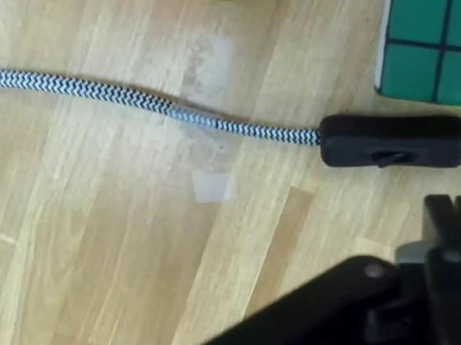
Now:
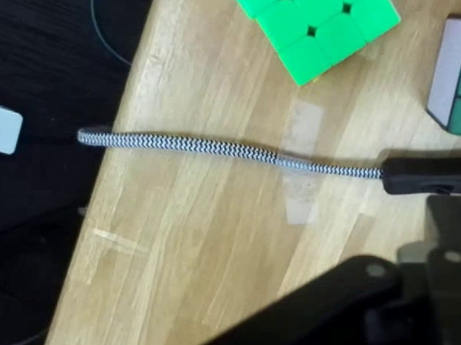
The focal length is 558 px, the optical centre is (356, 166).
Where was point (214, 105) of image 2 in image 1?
[92, 37]
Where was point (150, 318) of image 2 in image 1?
[20, 335]
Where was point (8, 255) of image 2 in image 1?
hidden
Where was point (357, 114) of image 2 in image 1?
[282, 48]
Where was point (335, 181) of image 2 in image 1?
[256, 144]
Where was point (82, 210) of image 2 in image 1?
hidden
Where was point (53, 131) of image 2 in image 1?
hidden
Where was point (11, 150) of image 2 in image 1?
hidden
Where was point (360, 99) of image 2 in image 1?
[284, 28]
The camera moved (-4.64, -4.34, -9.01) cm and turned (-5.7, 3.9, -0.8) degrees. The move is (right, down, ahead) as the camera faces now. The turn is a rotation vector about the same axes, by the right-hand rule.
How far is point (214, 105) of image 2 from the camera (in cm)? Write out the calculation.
Match in image 1: (92, 37)
Lens distortion: small
With the camera's turn undone = (92, 37) rotated by (5.7, -3.9, 0.8) degrees = (37, -33)
Disparity in x = 37 - 214 = -177 px
Pixels from centre = 37 - 356 = -319 px
Depth = (focal length * move right - pixels from centre * move ahead) / disparity = (558 * (-4.64) - (-319) * (-9.01)) / (-177) = (-2589.12 - 2874.19) / (-177) = -5463.31 / (-177) = 30.9 cm
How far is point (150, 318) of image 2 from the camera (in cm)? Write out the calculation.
Match in image 1: (20, 335)
Lens distortion: small
With the camera's turn undone = (20, 335) rotated by (5.7, -3.9, 0.8) degrees = (-27, 277)
Disparity in x = -27 - 150 = -177 px
Pixels from centre = -27 - 356 = -383 px
Depth = (focal length * move right - pixels from centre * move ahead) / disparity = (558 * (-4.64) - (-383) * (-9.01)) / (-177) = (-2589.12 - 3450.83) / (-177) = -6039.95 / (-177) = 34.1 cm
